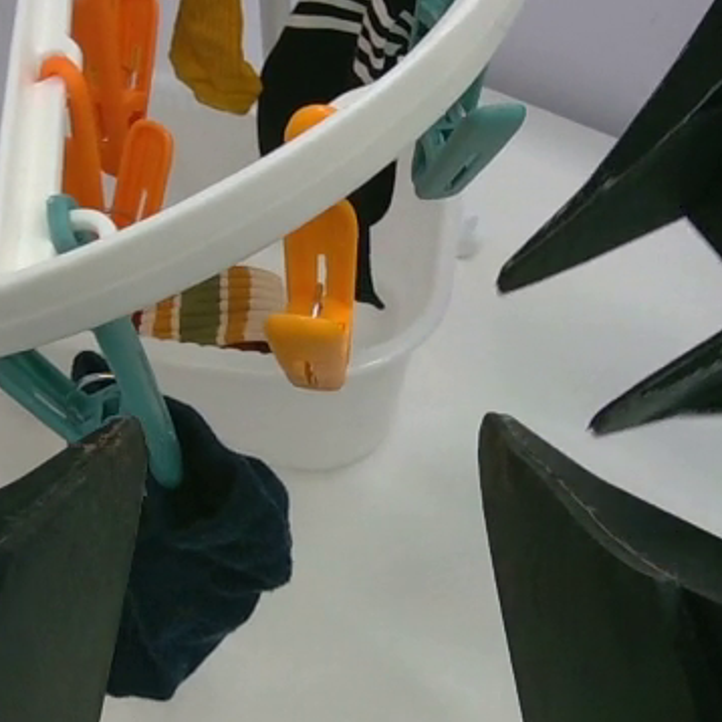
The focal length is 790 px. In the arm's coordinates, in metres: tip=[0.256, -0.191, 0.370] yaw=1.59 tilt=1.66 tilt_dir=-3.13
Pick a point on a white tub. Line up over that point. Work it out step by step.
White tub: at (323, 414)
Spot straight below the gripper: below the image
Error right in the image ≈ 0.001 m
Error up in the image ≈ 0.219 m
Image right, in the arm's axes = (cos(yaw), sin(yaw)) = (cos(1.59), sin(1.59)) = (-0.019, 1.000)
Image up, in the arm's axes = (-sin(yaw), cos(yaw)) = (-1.000, -0.019)
Move = error right · image right + error up · image up = 0.001 · (-0.019, 1.000) + 0.219 · (-1.000, -0.019) = (-0.219, -0.003) m
Target = tip + move = (0.256, -0.191) + (-0.219, -0.003) = (0.037, -0.194) m
Distance to move = √((-0.219)² + (-0.003)²) = 0.219 m
Lined up before the move (within 0.02 m)? 0.219 ≥ 0.02, so no
